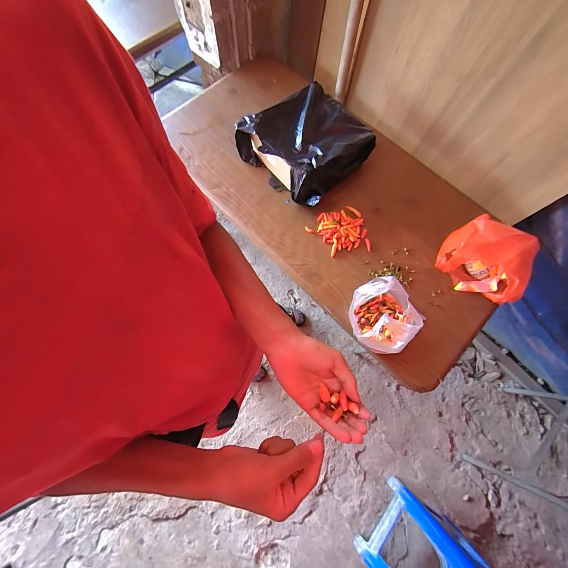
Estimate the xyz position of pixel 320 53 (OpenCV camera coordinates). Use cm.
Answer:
(14.2, -91.1, 100.9)

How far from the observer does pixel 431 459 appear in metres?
1.247

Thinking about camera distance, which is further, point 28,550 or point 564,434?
point 564,434

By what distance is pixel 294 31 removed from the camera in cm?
102.0

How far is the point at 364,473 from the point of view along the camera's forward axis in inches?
48.10

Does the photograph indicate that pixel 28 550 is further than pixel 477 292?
Yes

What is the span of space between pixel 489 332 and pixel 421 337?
102.4 cm

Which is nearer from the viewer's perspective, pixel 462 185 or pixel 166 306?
pixel 166 306

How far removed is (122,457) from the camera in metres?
0.297

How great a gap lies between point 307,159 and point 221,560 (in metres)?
1.619

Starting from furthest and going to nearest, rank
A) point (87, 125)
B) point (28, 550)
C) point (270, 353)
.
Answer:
point (28, 550) → point (270, 353) → point (87, 125)

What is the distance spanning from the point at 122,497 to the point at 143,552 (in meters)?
0.237

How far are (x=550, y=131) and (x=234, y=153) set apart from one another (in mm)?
913

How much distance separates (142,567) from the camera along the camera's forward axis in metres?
1.088

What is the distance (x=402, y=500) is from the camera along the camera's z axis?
42.40 inches

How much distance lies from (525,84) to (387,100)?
39.9 cm

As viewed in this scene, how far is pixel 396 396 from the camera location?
1.317 m

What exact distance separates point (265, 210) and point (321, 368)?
0.612 meters

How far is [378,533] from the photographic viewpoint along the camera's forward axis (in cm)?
104.9

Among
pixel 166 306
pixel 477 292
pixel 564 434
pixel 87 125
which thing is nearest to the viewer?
pixel 87 125

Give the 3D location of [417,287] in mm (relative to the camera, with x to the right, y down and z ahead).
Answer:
(389, 9, 743)

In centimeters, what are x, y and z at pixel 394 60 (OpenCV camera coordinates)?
(36.3, -73.4, 84.0)

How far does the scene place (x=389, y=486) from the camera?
3.939 ft
